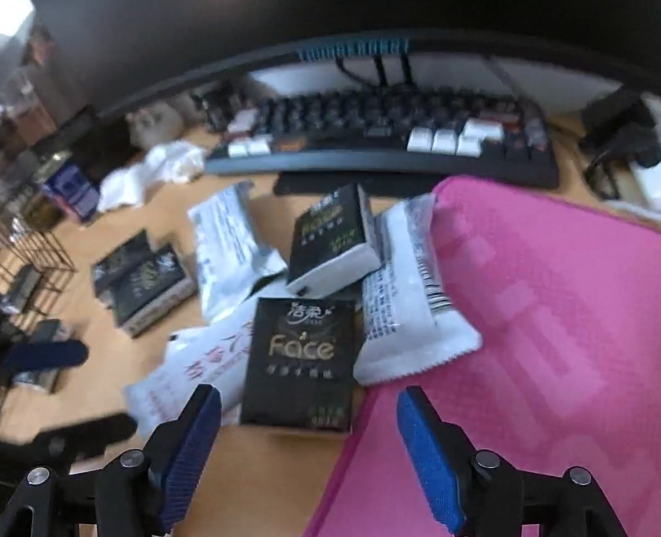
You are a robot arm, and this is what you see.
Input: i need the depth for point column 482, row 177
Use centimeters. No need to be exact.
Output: 22 cm
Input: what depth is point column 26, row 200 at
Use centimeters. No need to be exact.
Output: 33 cm
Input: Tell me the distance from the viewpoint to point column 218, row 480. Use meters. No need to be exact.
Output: 0.13 m
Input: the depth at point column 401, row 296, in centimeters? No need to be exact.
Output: 14 cm
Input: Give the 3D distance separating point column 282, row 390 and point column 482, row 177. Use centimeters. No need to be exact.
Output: 19 cm
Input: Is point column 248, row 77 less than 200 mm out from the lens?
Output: No
